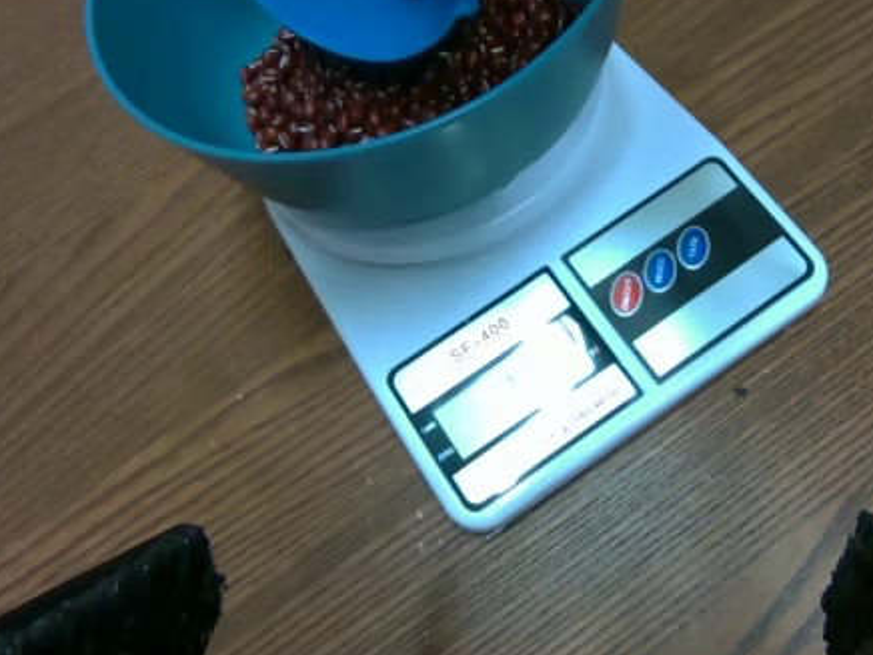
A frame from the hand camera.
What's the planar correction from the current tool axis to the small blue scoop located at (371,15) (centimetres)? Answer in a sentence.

The alignment correction needed for the small blue scoop located at (371,15) in the gripper's frame is 5.1cm to the left and 7.3cm up.

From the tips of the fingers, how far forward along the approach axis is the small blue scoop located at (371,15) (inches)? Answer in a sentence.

In the pointing direction, the distance still to close between the jaws and the small blue scoop located at (371,15) is 6.0in.

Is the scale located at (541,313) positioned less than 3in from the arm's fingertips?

No.

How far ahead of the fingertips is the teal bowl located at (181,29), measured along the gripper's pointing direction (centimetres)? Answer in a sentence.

Looking down the gripper's axis, the fingertips are behind the teal bowl located at (181,29) by 17.6cm.

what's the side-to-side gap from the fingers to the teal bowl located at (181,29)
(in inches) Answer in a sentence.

The side offset from the fingertips to the teal bowl located at (181,29) works out to 4.8in to the left.

